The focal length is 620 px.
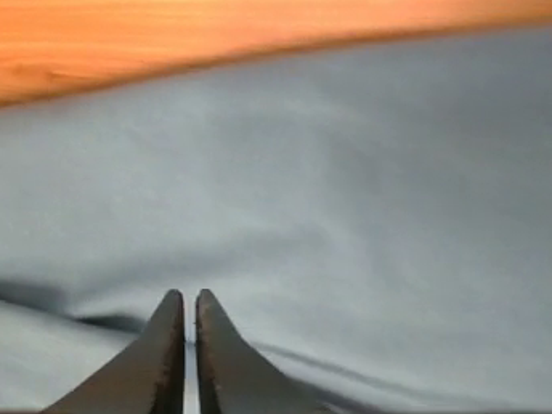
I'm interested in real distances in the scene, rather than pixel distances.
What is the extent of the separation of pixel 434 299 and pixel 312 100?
0.067 m

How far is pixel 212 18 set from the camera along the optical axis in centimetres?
18.0

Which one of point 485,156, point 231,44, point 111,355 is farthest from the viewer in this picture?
point 111,355

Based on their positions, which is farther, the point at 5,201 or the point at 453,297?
the point at 5,201

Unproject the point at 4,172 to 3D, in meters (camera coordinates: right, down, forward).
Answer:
(-0.110, -0.014, 0.242)

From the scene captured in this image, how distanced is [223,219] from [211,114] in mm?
35

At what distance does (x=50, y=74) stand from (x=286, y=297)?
0.378 feet

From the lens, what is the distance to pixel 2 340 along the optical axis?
265mm

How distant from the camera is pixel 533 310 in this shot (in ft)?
0.566

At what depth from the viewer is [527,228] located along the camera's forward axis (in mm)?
164

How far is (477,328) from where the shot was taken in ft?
0.598

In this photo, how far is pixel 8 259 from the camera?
0.859ft

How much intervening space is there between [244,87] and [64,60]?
74 mm

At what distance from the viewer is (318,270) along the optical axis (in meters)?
0.197

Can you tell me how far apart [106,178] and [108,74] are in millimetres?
38

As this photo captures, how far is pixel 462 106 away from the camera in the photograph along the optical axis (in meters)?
0.159

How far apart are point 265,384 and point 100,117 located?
0.146m

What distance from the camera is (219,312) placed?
12.9 cm

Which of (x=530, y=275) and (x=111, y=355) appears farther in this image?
(x=111, y=355)

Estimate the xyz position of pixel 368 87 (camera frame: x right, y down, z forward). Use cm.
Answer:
(2.3, -3.1, 16.6)

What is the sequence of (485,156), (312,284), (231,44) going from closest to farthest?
(485,156) < (231,44) < (312,284)

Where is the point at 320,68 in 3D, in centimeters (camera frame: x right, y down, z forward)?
(1.1, -3.7, 16.9)
